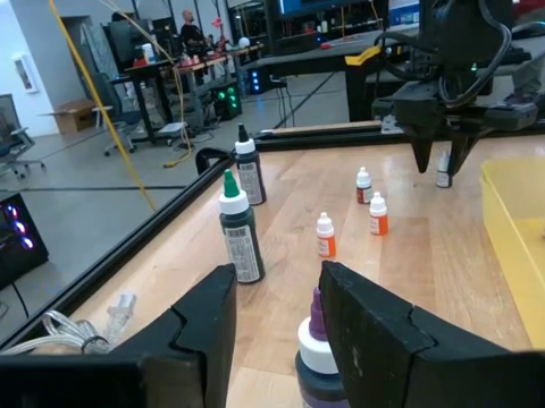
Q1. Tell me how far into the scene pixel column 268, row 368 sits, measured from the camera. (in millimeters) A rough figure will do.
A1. 286 mm.

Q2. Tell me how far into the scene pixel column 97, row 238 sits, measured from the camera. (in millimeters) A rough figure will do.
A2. 2365 mm.

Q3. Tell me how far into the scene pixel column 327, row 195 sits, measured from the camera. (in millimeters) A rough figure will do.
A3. 551 mm.

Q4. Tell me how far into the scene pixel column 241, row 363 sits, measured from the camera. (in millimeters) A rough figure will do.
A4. 294 mm.

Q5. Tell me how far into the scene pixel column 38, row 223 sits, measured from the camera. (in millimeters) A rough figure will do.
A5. 2740 mm.

